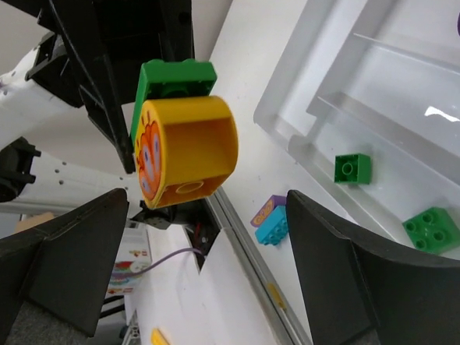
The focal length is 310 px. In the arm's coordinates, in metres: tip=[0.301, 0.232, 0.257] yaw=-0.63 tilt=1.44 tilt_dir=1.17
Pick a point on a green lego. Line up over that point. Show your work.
Green lego: at (433, 231)
Where the gripper would land: (205, 195)
Gap right in the image ≈ -0.001 m
Gap up in the image ≈ 0.004 m
Image right, in the arm's axes = (cos(yaw), sin(yaw)) = (cos(-0.63), sin(-0.63)) = (0.808, -0.589)
Image up, in the arm's axes = (-sin(yaw), cos(yaw)) = (0.589, 0.808)
Move = gap right × image right + gap up × image up = -0.001 × (0.808, -0.589) + 0.004 × (0.589, 0.808) = (0.002, 0.004) m
Goal = tip + move = (0.301, 0.232) + (0.002, 0.004) = (0.303, 0.236) m
Distance to move = √(0.002² + 0.004²) = 0.004 m
Already lined up (within 0.02 m)? 0.004 < 0.02, so yes
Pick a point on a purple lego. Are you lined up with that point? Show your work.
Purple lego: at (275, 201)
Where the gripper would land: (205, 195)
Gap right in the image ≈ -0.184 m (measured in the arm's xy plane; from this camera angle, the point appears right of the landing spot)
Gap up in the image ≈ 0.077 m
Image right, in the arm's axes = (cos(yaw), sin(yaw)) = (cos(-0.63), sin(-0.63)) = (0.808, -0.589)
Image up, in the arm's axes = (-sin(yaw), cos(yaw)) = (0.589, 0.808)
Move = gap right × image right + gap up × image up = -0.184 × (0.808, -0.589) + 0.077 × (0.589, 0.808) = (-0.103, 0.171) m
Goal = tip + move = (0.301, 0.232) + (-0.103, 0.171) = (0.198, 0.403) m
Distance to move = √((-0.103)² + 0.171²) = 0.200 m
Lined up (within 0.02 m)? 0.200 ≥ 0.02, so no
